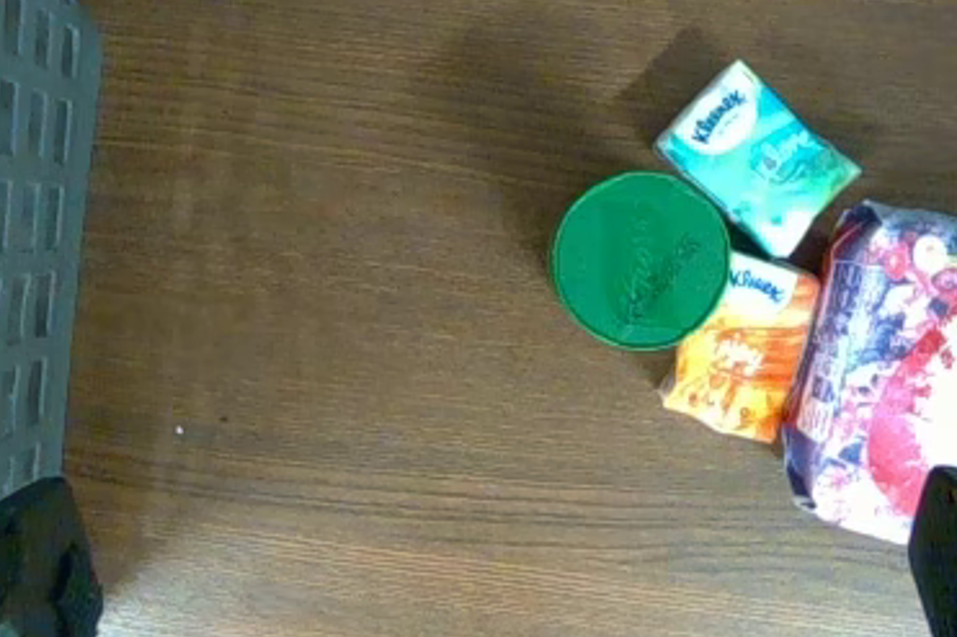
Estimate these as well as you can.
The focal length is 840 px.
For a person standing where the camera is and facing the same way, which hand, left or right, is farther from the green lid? Left.
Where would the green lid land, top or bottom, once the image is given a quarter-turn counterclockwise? Top.
